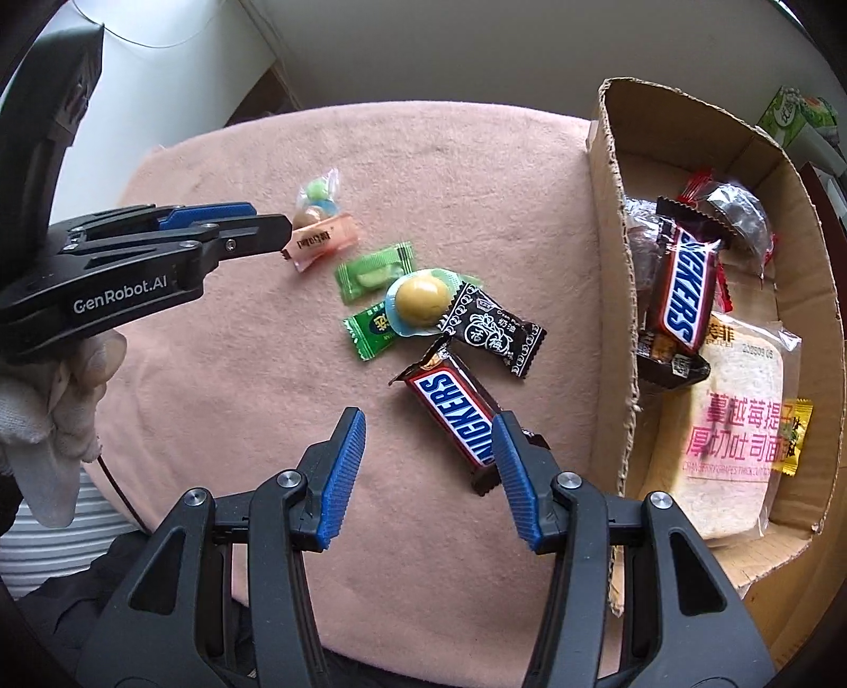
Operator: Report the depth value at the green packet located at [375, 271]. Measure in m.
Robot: Depth: 0.182 m.
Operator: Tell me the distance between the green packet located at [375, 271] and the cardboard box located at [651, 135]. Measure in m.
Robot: About 0.205 m apart.
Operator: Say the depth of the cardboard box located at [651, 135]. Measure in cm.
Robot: The depth is 14.5 cm.
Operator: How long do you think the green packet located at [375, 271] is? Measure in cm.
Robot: Best guess, 4.7 cm.
